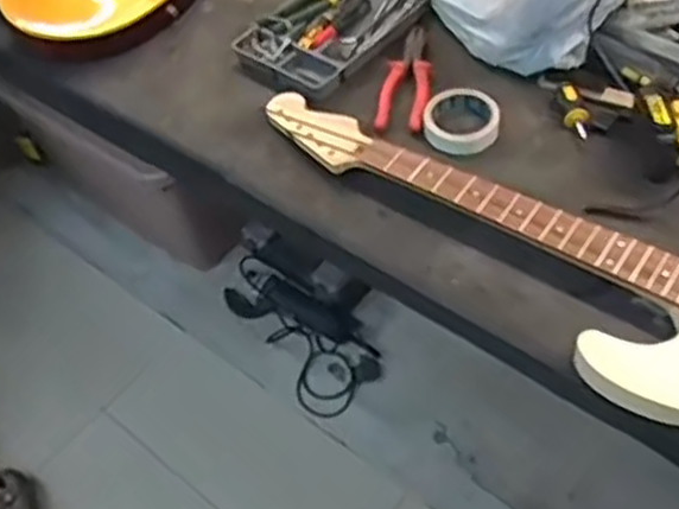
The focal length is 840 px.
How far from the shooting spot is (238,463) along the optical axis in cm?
164.8

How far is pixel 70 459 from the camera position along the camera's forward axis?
166.2 centimetres

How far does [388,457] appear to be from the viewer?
5.296ft

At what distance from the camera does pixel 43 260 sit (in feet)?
6.464

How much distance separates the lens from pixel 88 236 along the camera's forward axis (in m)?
2.009

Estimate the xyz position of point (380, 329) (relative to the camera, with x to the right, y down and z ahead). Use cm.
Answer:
(8.3, 15.2, 172.3)

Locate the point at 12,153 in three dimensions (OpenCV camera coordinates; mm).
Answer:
(-824, -254, 2108)

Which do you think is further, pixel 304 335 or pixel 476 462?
pixel 304 335

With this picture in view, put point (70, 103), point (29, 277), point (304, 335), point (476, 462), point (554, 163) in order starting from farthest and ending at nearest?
point (29, 277)
point (304, 335)
point (476, 462)
point (70, 103)
point (554, 163)

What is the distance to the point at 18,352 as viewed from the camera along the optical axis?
1.785m

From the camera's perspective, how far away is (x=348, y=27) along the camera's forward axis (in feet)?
4.006

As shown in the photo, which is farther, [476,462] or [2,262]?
[2,262]

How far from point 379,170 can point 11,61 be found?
0.659 metres

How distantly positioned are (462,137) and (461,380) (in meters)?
0.702

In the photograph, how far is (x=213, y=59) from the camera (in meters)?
1.233

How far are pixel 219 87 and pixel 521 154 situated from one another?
16.99 inches

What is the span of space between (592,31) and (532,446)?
79.8 cm

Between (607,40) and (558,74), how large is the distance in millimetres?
81

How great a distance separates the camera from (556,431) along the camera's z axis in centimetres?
155.7

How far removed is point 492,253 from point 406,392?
0.781 metres

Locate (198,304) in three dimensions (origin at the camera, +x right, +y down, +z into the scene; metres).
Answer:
(-0.306, 0.109, 1.834)

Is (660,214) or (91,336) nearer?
(660,214)

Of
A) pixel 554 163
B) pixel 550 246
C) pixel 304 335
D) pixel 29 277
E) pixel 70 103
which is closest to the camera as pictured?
pixel 550 246
